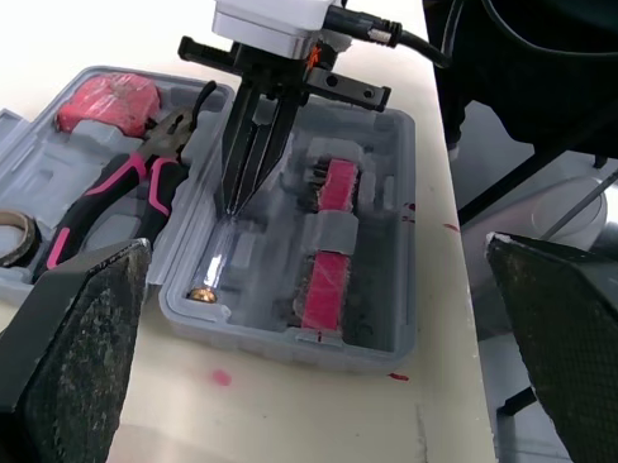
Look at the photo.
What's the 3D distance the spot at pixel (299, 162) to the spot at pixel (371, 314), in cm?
11.1 cm.
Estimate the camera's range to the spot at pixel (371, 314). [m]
0.247 m.
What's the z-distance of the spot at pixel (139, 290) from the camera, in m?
0.097 m.
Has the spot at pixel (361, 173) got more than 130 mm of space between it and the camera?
Yes.
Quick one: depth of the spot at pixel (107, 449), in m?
0.078 m.
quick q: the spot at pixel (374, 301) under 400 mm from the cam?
Yes.
